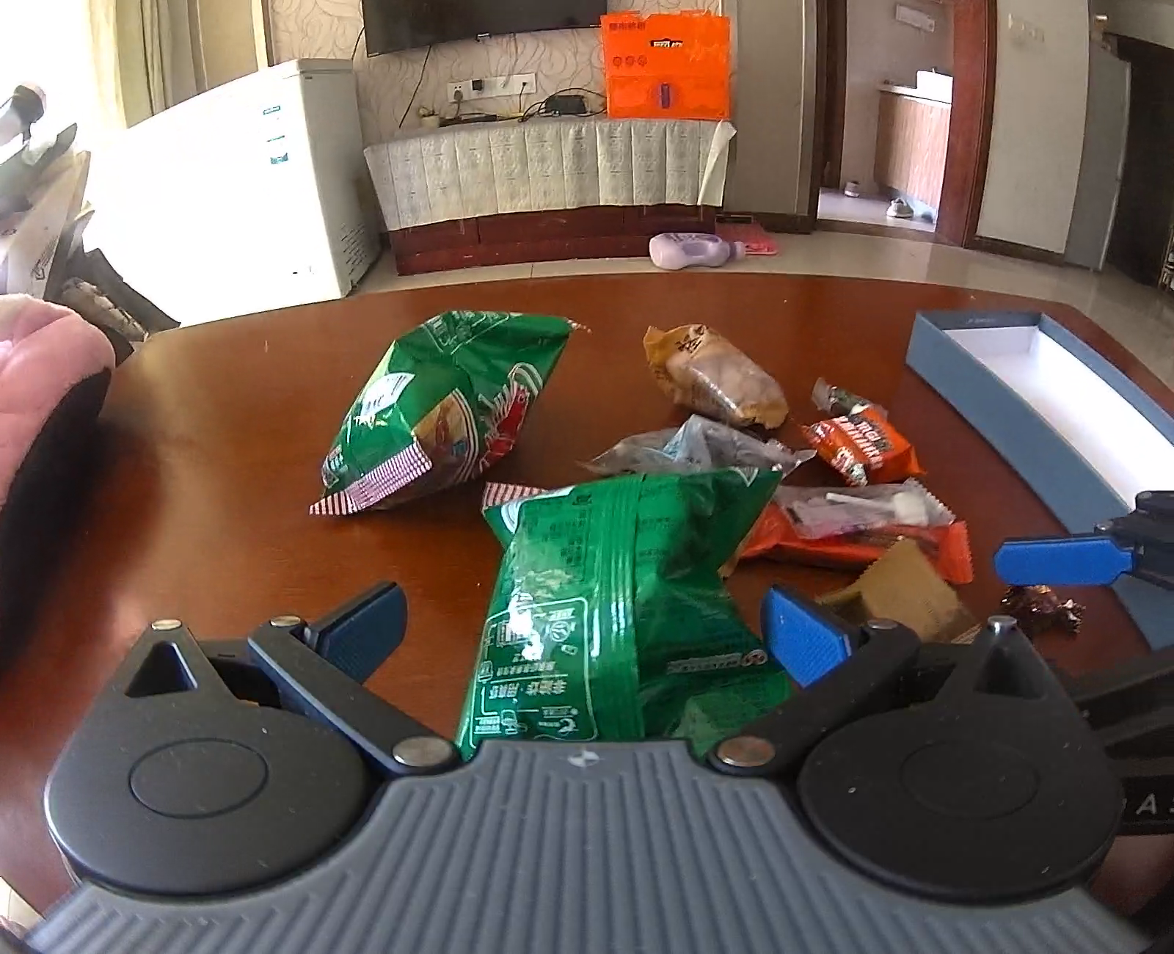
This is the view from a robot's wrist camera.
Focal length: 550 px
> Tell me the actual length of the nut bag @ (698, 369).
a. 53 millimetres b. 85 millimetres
b.
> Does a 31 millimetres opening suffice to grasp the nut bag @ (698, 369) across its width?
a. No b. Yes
a.
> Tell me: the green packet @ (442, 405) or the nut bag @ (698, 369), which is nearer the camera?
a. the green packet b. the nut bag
a.
